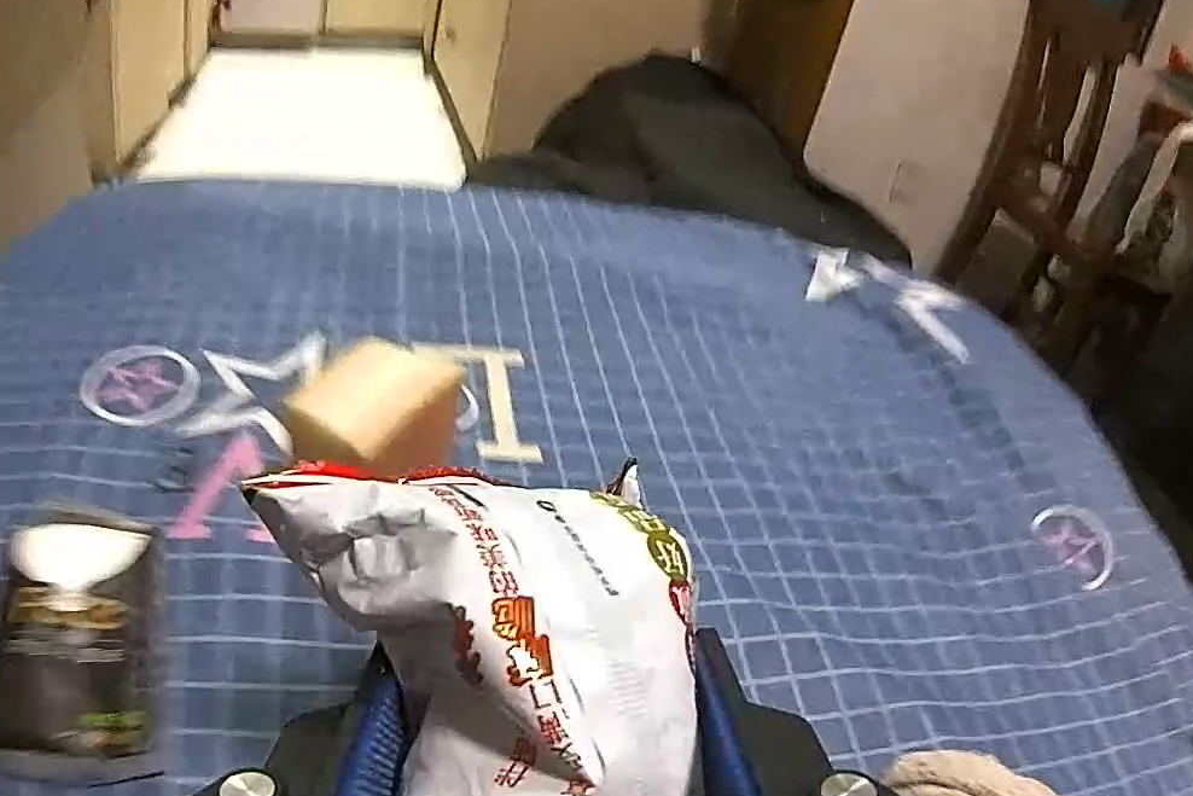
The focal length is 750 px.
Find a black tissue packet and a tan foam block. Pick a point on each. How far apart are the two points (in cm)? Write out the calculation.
Black tissue packet: at (77, 635), depth ≈ 15.4 cm
Tan foam block: at (379, 412), depth ≈ 19.9 cm
Gap across the image ≈ 9.0 cm
Depth gap = 19.9 − 15.4 = 4.5 cm
Total distance = √(gap across the image² + depth gap²) = √(9.0² + 4.5²) = 10.1 cm
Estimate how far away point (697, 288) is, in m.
0.36
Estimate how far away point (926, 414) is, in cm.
31.8
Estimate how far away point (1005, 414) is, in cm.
33.6
